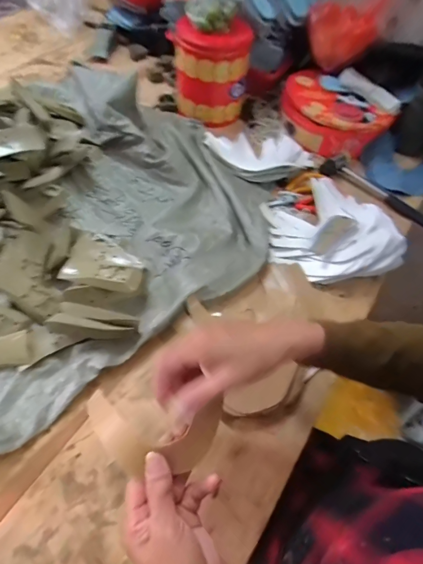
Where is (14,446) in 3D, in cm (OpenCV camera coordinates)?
(-22.2, 18.5, 38.4)

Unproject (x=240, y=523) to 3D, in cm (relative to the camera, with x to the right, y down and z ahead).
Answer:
(3.2, 26.5, 37.4)

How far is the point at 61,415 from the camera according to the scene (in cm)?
42.3

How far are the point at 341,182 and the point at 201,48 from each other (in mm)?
382

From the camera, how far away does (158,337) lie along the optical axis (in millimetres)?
470

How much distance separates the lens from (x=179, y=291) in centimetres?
49.8

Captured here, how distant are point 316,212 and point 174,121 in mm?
362

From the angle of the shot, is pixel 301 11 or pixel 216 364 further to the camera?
pixel 301 11

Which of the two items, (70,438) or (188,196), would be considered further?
(188,196)

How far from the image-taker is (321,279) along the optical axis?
0.542m

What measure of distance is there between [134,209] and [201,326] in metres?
0.260

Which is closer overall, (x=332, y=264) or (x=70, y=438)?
(x=70, y=438)

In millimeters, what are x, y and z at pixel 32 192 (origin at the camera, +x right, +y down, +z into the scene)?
(-302, -151, 577)

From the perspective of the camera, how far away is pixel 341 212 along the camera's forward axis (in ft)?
2.102

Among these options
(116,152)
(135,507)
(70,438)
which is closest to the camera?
(135,507)

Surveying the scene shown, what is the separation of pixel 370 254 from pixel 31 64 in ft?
2.948

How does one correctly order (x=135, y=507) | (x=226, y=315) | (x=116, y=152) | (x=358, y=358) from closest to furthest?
(x=135, y=507), (x=358, y=358), (x=226, y=315), (x=116, y=152)

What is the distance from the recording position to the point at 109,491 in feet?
1.244

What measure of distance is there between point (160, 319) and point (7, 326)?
0.201m

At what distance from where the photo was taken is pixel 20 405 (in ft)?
1.376

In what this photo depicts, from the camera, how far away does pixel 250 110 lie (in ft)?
2.575

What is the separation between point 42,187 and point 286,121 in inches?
20.64

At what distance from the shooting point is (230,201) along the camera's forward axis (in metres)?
0.605
